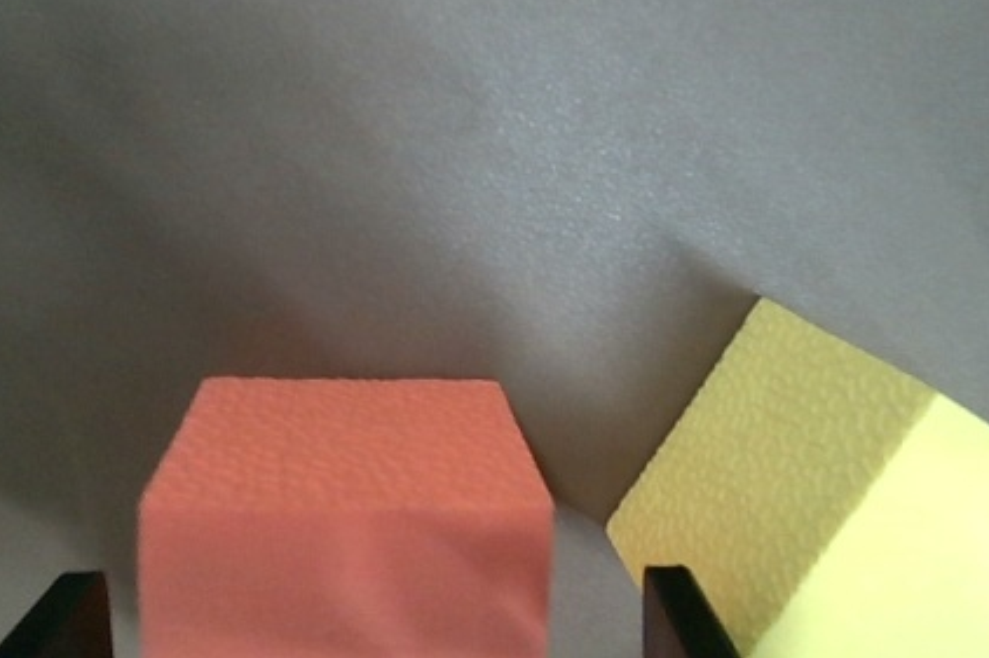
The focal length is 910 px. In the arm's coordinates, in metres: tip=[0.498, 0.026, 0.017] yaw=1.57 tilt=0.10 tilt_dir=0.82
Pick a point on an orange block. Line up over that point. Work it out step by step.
Orange block: pixel (348, 535)
Spot straight below the gripper: (379, 581)
Gap right in the image ≈ -0.004 m
Gap up in the image ≈ 0.027 m
Image right, in the arm's axes = (cos(yaw), sin(yaw)) = (cos(1.57), sin(1.57)) = (0.001, 1.000)
Image up, in the arm's axes = (-sin(yaw), cos(yaw)) = (-1.000, 0.001)
Move = gap right × image right + gap up × image up = -0.004 × (0.001, 1.000) + 0.027 × (-1.000, 0.001) = (-0.027, -0.004) m
New position = tip + move = (0.498, 0.026) + (-0.027, -0.004) = (0.471, 0.022) m
Distance to move = √((-0.027)² + (-0.004)²) = 0.027 m
Lined up to begin with (within 0.02 m)? 0.027 ≥ 0.02, so no
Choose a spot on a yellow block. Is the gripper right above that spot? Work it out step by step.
Yellow block: pixel (880, 542)
Spot straight below the gripper: (379, 581)
Gap right in the image ≈ 0.073 m
Gap up in the image ≈ 0.022 m
Image right, in the arm's axes = (cos(yaw), sin(yaw)) = (cos(1.57), sin(1.57)) = (0.001, 1.000)
Image up, in the arm's axes = (-sin(yaw), cos(yaw)) = (-1.000, 0.001)
Move = gap right × image right + gap up × image up = 0.073 × (0.001, 1.000) + 0.022 × (-1.000, 0.001) = (-0.022, 0.073) m
New position = tip + move = (0.498, 0.026) + (-0.022, 0.073) = (0.476, 0.099) m
Distance to move = √((-0.022)² + 0.073²) = 0.076 m
Lined up (within 0.02 m)? 0.076 ≥ 0.02, so no
